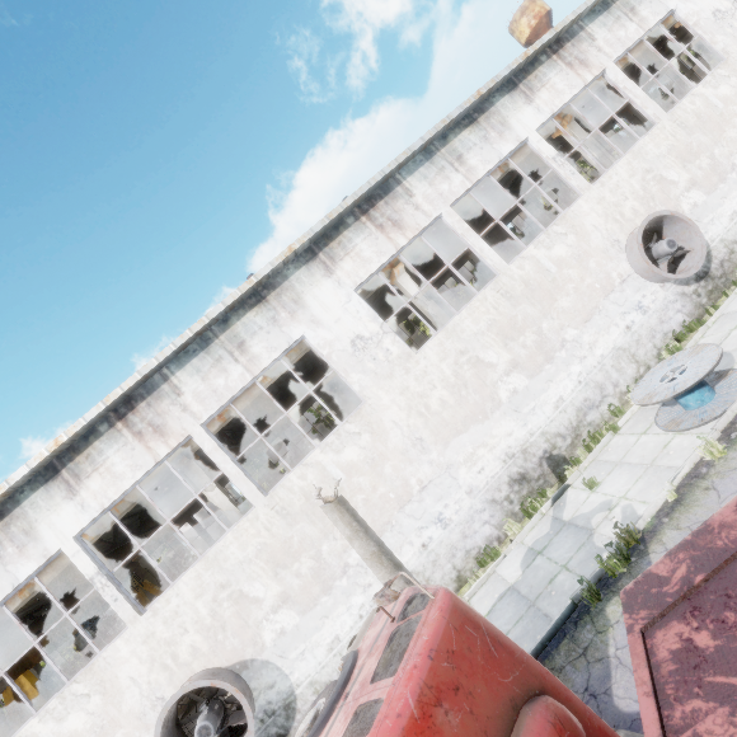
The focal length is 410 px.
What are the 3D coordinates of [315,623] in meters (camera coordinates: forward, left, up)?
(10.41, 1.37, -6.56)

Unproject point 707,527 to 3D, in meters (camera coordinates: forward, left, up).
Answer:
(2.75, -2.29, -1.08)

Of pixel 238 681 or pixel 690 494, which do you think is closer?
pixel 690 494

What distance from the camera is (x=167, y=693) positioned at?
986cm

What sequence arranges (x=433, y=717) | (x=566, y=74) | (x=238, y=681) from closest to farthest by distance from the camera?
(x=433, y=717) < (x=238, y=681) < (x=566, y=74)

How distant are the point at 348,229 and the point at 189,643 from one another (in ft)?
39.1

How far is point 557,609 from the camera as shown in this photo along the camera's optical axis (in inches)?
305

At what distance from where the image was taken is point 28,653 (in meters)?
14.7

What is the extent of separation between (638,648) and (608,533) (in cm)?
698

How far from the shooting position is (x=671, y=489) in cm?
773

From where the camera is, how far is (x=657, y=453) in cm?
922

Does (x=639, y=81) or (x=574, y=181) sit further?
(x=639, y=81)

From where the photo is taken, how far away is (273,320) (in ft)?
38.1

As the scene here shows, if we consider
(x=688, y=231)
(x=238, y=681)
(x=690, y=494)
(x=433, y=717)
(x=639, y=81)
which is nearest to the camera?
(x=433, y=717)

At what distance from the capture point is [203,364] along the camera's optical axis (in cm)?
1123

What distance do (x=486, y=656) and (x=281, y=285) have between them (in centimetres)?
1008

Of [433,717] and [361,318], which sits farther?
[361,318]

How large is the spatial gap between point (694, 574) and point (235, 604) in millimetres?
10597

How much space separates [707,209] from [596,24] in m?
7.52

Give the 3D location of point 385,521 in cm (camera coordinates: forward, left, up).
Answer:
(1097, -45, -415)

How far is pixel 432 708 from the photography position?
3535 millimetres

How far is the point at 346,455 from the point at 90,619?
15.9m

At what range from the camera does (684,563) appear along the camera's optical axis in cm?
267
